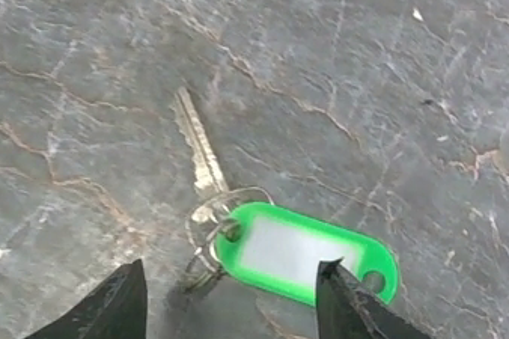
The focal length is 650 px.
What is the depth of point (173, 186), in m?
0.179
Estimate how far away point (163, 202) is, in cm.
17.9
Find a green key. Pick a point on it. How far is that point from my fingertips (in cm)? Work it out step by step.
Where the fingertips would meet: pixel (230, 277), depth ≈ 15.0 cm
Green key: pixel (279, 243), depth ≈ 17.3 cm
Ahead = object depth − fingertip depth = 17.3 − 15.0 = 2.3 cm
Right of the fingertips ≈ 1.3 cm
Down from the fingertips ≈ -0.6 cm
Distance = √(ahead² + right² + down²) = √(2.3² + 1.3² + (-0.6)²) = 2.7 cm
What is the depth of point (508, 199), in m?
0.174
